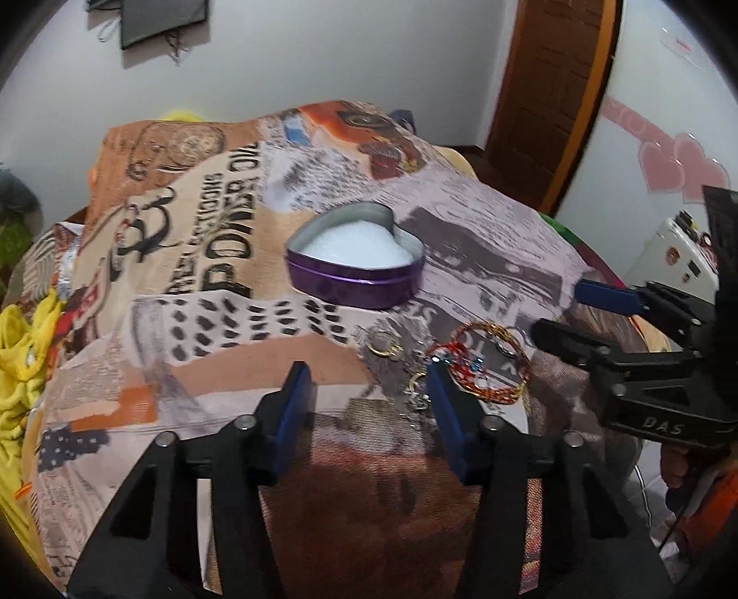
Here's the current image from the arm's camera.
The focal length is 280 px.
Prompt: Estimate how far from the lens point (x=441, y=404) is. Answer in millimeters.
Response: 94

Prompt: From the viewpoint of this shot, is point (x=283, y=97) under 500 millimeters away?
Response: No

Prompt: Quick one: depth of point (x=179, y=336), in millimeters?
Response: 139

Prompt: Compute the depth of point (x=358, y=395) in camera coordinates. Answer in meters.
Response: 0.144

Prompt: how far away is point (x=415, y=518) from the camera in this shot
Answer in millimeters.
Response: 96

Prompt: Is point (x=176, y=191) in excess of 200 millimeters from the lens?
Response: Yes

